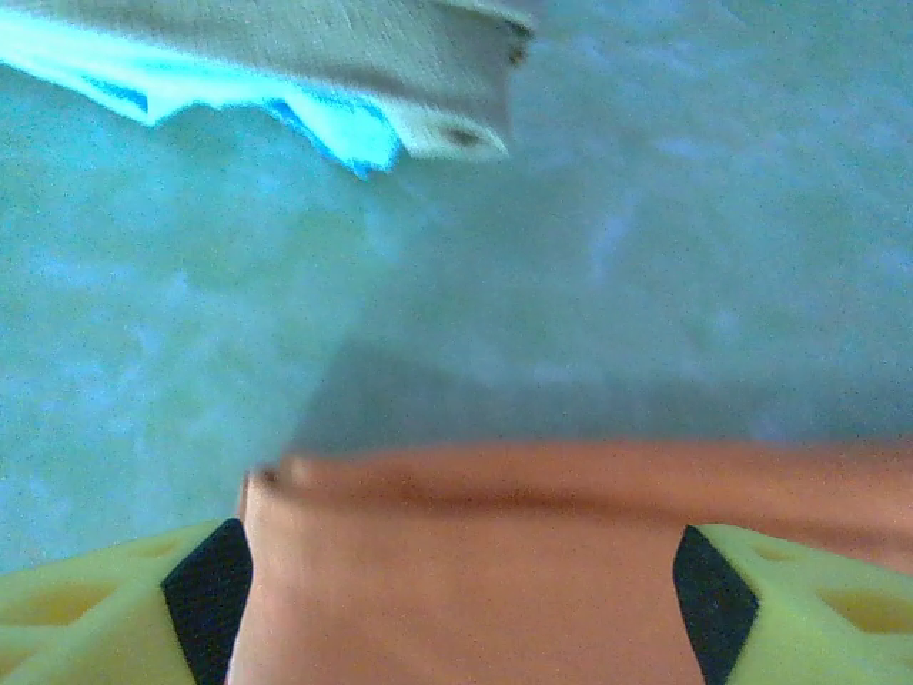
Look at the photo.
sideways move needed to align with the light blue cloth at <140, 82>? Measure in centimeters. Left 9.0 centimetres
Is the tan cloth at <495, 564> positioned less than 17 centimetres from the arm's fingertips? Yes
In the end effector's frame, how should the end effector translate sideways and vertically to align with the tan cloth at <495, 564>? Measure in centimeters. Right 1.1 centimetres; down 8.8 centimetres
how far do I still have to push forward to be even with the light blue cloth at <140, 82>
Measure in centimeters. 9.8 centimetres
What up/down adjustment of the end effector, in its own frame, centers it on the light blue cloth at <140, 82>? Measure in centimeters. Up 6.0 centimetres
